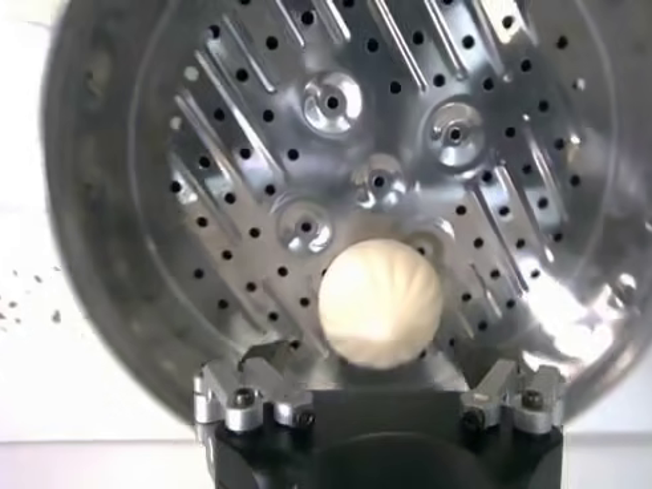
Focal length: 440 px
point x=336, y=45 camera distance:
23.6 cm
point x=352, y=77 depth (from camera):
24.1 cm
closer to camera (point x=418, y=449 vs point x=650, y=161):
point x=418, y=449
